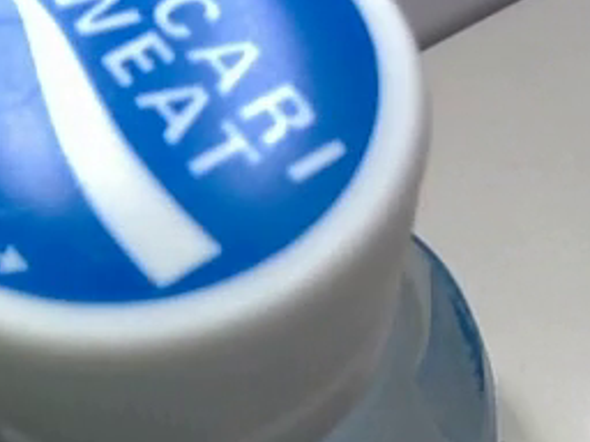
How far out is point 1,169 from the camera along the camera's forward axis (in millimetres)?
54

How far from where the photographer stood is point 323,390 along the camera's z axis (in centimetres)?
6.0

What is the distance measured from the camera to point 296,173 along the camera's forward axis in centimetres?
5.5

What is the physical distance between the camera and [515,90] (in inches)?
29.53

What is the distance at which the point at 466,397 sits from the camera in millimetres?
90

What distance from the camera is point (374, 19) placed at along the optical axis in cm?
6.1

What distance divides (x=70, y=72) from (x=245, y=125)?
0.039ft

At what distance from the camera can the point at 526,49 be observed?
2.551 ft

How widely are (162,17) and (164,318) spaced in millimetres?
22

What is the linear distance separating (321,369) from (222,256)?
11 mm

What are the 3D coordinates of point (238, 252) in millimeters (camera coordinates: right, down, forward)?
(-3, 2, 52)

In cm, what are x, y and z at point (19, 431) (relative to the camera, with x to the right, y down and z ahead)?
(-1.8, 1.4, 5.8)

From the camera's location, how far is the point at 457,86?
0.781m

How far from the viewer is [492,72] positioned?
776mm

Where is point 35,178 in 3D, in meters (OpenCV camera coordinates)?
(-0.016, -0.002, 0.054)
